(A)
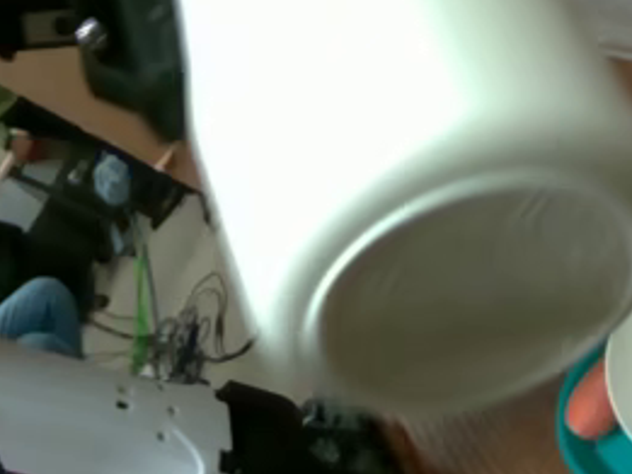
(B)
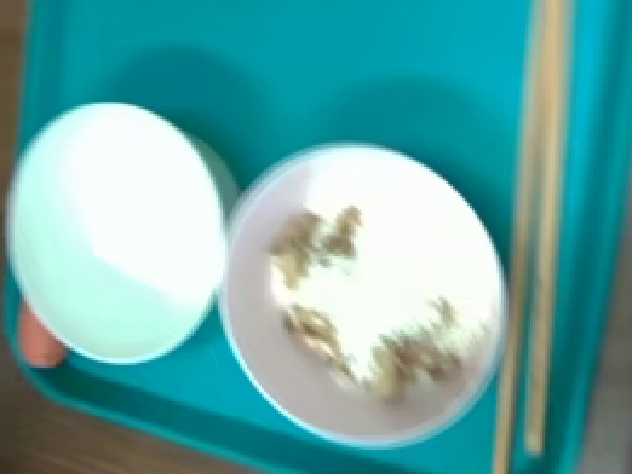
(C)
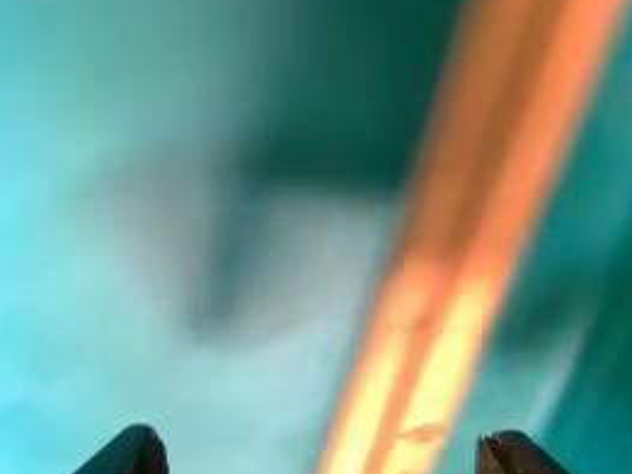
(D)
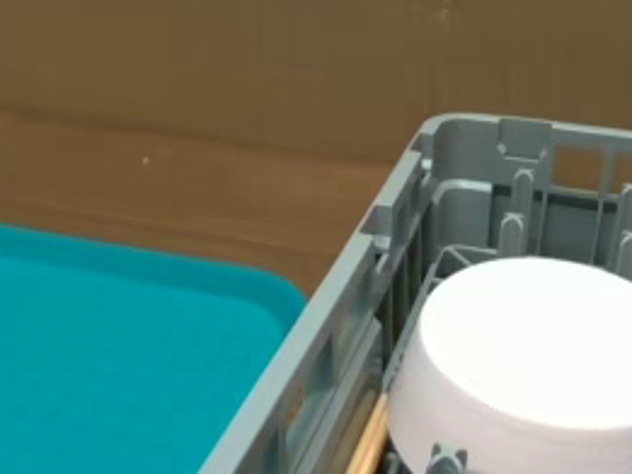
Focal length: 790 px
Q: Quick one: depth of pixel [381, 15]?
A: 23.6 in
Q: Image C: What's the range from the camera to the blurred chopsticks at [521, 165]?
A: 3.8 in
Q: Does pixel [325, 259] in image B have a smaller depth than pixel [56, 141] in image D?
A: yes
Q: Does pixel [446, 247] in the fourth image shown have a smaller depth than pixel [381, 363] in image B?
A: no
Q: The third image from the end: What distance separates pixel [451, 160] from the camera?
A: 13.5 in
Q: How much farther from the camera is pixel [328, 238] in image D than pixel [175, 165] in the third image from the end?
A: 6.3 in
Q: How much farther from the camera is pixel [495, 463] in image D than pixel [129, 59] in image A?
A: 3.9 in
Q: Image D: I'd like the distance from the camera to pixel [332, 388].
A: 11.6 in
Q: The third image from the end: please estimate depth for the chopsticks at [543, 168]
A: 12.8 in
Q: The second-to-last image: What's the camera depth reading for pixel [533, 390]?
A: 4.4 in
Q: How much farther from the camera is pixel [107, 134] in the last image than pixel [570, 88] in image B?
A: 15.6 in
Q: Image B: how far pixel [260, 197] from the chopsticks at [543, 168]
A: 4.7 in
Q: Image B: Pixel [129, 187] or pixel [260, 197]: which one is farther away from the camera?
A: pixel [129, 187]
